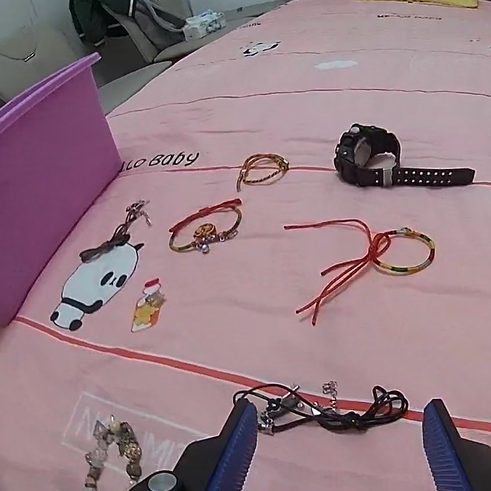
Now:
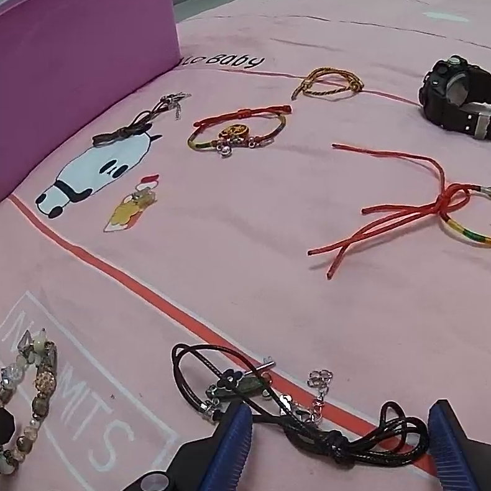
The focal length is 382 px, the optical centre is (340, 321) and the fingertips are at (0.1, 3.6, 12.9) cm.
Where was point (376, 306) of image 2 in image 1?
[351, 334]
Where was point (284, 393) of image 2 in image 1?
[313, 402]
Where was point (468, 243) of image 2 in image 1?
[397, 275]
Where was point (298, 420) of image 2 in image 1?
[327, 414]
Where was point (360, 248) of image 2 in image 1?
[328, 300]
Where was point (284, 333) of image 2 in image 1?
[300, 367]
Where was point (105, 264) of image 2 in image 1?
[147, 355]
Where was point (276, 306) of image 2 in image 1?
[287, 351]
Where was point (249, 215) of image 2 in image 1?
[244, 296]
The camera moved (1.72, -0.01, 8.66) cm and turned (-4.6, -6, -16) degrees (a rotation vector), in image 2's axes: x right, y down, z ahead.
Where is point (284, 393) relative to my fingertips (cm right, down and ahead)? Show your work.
Same point in image 1: (313, 402)
Lens distortion: small
Corrected for the turn = (313, 402) rotated by (4.6, 6, 16) degrees = (336, 366)
Shift in x = 336 - 284 = 52 px
Pixels from centre = 336 - 340 = -4 px
Depth = (focal length · move right - pixels from centre · move ahead) / shift = (382 · 1.72 - (-4) · 8.66) / 52 = (657.04 - (-34.64)) / 52 = 691.68 / 52 = 13.3 cm
Right of the camera = (x - centre x) · depth / focal length = (284 - 340) · 13.3 / 382 = -1.9 cm
Down from the camera = (y - centre y) · depth / focal length = (393 - 321) · 13.3 / 382 = 2.5 cm
Offset = (right, down, depth) - fingertips = (-1.9, 2.5, 13.3) - (0.1, 3.6, 12.9) = (-2.0, -1.1, 0.4) cm
Would closing now pinch that exact spot? maybe
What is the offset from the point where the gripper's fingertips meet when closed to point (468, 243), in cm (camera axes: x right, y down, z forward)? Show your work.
Same point in image 1: (397, 275)
Lens distortion: too large to triangulate
Depth ≈ 17.5 cm
Right of the camera ≈ 6.2 cm
Down from the camera ≈ -3.8 cm
Offset = (right, down, depth) - fingertips = (6.2, -3.8, 17.5) - (0.1, 3.6, 12.9) = (6.1, -7.4, 4.6) cm
Would closing now pinch that exact spot? no
